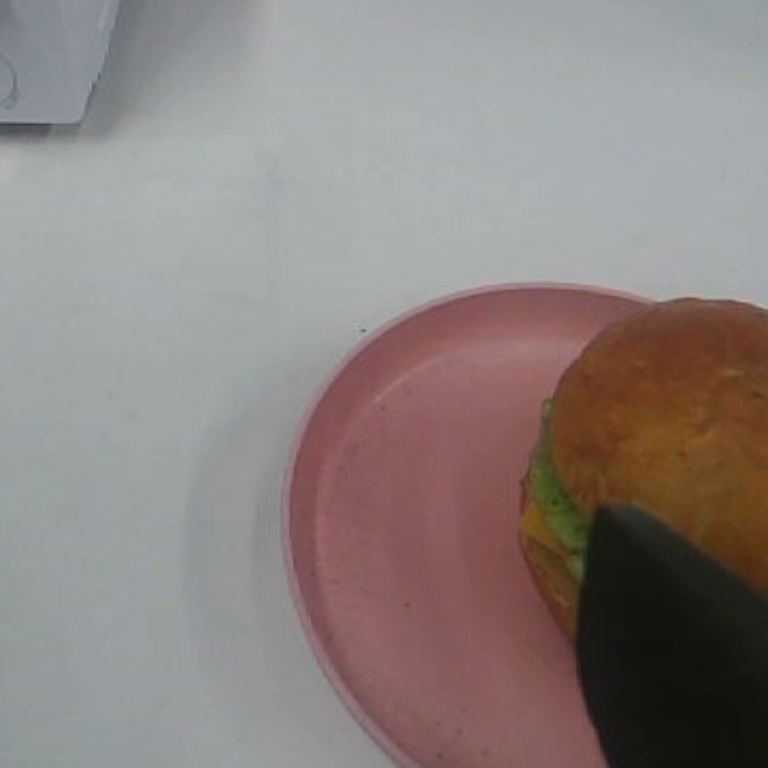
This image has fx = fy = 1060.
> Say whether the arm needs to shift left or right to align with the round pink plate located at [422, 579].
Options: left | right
right
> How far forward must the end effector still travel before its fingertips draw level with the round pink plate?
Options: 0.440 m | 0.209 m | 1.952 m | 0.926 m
0.209 m
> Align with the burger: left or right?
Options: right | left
right
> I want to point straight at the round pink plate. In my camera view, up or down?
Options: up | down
down
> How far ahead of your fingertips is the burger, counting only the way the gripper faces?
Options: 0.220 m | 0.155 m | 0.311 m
0.155 m
